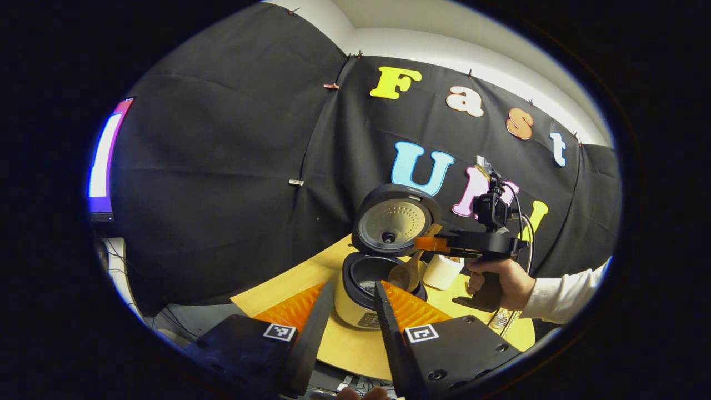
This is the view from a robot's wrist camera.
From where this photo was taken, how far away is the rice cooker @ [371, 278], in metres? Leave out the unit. 0.508
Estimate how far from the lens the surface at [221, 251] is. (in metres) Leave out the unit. 0.628
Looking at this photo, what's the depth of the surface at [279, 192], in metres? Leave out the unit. 0.896
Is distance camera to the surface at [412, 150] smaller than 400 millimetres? Nope.
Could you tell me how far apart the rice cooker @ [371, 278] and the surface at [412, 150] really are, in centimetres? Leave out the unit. 74.6
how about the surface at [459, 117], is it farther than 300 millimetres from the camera Yep.
